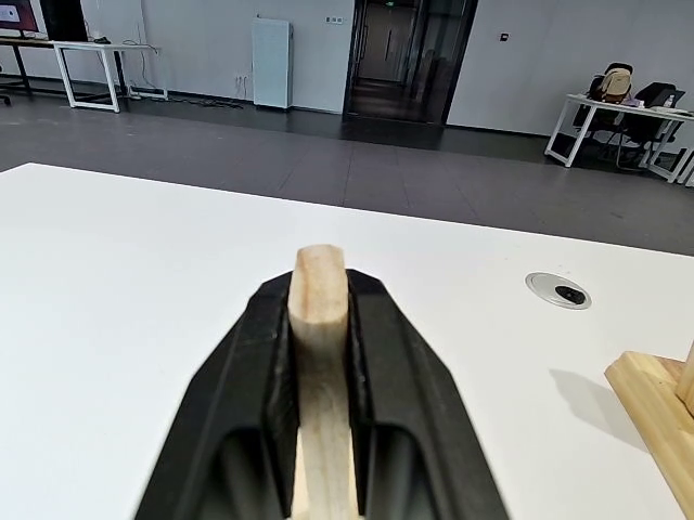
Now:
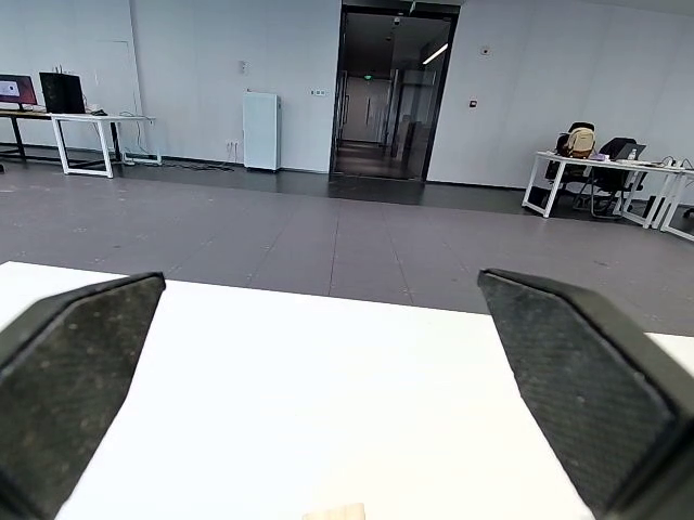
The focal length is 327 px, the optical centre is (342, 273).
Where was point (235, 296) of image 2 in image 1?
[249, 200]
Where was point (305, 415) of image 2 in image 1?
hidden
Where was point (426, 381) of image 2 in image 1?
[429, 273]
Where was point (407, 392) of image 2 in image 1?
[410, 279]
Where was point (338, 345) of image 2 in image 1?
[348, 242]
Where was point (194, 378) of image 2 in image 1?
[214, 257]
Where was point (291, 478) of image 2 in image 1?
hidden
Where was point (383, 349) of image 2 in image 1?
[390, 248]
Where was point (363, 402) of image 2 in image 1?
hidden
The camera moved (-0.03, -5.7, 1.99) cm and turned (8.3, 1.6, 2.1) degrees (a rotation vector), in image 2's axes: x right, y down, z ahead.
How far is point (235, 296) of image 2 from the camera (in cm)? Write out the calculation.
Match in image 1: (249, 200)
Lens distortion: small
With the camera's turn undone = (249, 200) rotated by (-8.3, -1.6, -2.1) degrees = (239, 252)
Shift in y = 252 - 296 = -44 px
Pixels from centre = 252 - 273 = -21 px
Depth = (focal length * move down - pixels from centre * move ahead) / shift = (327 * (-5.7) - (-21) * 1.99) / (-44) = (-1863.9 - (-41.79)) / (-44) = -1822.11 / (-44) = 41.4 cm
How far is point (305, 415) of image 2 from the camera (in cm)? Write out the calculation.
Match in image 1: hidden, so can't triangulate
Estimated depth ≈ 26.0 cm
